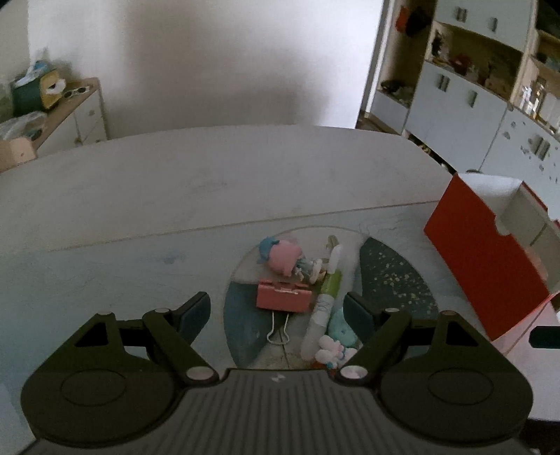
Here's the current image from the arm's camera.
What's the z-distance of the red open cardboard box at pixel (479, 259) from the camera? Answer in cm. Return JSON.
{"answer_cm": 25.3}
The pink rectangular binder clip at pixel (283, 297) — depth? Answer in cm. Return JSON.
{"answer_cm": 23.2}
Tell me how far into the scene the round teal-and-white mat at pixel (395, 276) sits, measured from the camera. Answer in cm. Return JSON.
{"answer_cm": 28.9}
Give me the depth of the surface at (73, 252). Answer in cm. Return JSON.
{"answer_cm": 25.5}
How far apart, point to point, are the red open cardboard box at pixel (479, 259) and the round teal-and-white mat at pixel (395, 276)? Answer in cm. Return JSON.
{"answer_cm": 11.6}
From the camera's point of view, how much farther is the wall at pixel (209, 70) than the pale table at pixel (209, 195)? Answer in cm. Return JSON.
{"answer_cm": 56.3}
